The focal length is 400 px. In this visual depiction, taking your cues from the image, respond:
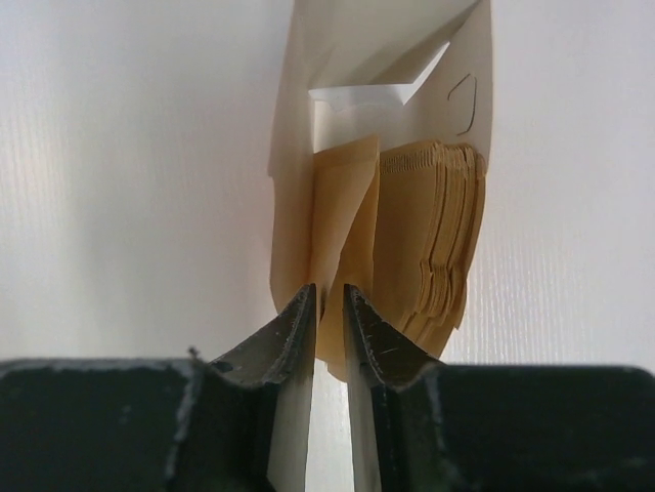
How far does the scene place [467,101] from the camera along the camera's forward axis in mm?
133

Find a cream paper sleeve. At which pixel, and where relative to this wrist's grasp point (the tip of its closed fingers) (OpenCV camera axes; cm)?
[389, 62], offset (2.6, -9.8, 2.3)

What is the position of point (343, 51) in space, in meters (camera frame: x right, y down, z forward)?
(0.005, -0.082, 0.166)

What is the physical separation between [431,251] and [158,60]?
7.38 inches

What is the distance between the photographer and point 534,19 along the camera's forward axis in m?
0.23

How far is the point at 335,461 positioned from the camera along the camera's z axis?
246 mm

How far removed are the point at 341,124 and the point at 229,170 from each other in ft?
0.23

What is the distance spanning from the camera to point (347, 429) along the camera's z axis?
24.4 centimetres

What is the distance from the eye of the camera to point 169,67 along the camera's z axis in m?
0.22

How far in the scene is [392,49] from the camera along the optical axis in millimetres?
162

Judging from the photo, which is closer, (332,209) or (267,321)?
(332,209)

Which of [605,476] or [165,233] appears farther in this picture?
[165,233]

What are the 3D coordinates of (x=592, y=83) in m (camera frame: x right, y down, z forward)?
(0.157, -0.099, 0.238)

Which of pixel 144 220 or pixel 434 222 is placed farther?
pixel 144 220

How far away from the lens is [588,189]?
24.4cm

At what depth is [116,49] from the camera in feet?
0.71

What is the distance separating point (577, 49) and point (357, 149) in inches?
7.08

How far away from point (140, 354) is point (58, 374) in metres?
0.22
